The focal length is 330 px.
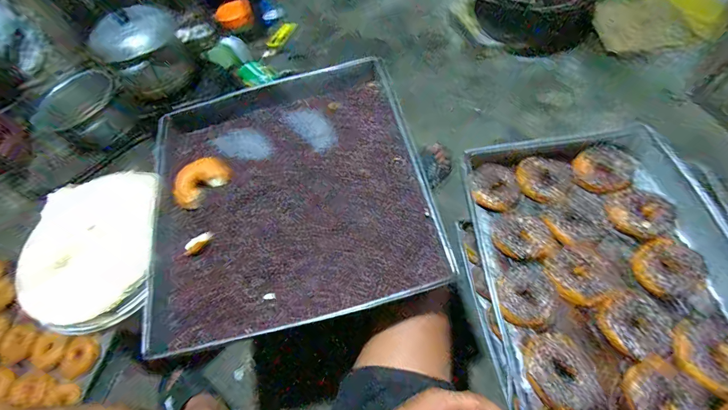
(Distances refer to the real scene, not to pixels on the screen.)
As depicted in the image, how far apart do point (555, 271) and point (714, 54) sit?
0.947m

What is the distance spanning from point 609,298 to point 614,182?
23.8 centimetres

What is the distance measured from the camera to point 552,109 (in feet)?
3.874

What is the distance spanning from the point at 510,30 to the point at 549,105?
29.9cm

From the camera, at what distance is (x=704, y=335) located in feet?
1.646

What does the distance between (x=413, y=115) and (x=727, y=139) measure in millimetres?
901

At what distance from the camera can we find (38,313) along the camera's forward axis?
73.6cm

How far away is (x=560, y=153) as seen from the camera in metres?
0.665

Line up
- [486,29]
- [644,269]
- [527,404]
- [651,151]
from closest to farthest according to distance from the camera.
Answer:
[527,404], [644,269], [651,151], [486,29]

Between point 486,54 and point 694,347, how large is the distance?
1.039 metres

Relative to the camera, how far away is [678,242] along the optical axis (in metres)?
0.567

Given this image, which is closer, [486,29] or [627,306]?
[627,306]

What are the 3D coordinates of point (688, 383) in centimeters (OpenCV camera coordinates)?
(45.0, 24.7, 46.3)

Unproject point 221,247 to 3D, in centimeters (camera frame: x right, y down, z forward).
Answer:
(-24.4, 7.2, 57.2)

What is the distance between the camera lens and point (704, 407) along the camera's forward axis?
450mm

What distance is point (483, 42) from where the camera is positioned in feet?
3.922

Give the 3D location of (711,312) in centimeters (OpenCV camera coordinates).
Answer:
(54.5, 16.9, 52.4)

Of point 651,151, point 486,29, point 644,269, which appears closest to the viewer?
point 644,269

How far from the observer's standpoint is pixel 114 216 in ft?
2.434

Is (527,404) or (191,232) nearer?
(527,404)

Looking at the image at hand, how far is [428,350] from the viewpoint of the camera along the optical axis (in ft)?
1.779

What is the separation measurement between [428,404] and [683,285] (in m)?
0.499
